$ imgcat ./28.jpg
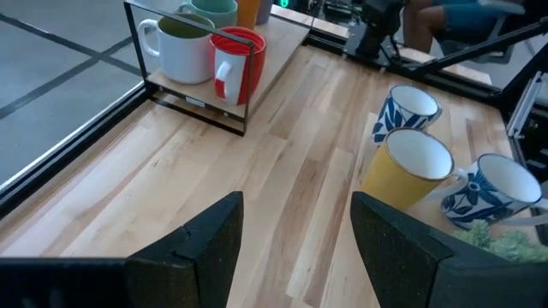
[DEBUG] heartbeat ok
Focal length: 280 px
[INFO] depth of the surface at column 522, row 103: 63 centimetres
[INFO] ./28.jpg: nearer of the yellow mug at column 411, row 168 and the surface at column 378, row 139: the yellow mug at column 411, row 168
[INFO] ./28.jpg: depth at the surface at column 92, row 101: 167 centimetres
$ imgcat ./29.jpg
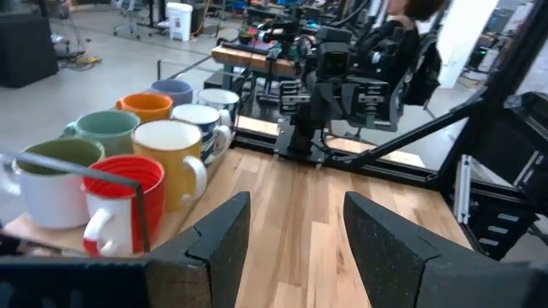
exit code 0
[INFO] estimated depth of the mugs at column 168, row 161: 36 centimetres
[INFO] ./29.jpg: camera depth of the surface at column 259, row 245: 45 centimetres
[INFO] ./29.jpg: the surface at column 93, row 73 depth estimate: 326 centimetres
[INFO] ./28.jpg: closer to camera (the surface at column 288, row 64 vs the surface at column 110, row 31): the surface at column 288, row 64
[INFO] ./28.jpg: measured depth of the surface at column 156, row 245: 6 centimetres
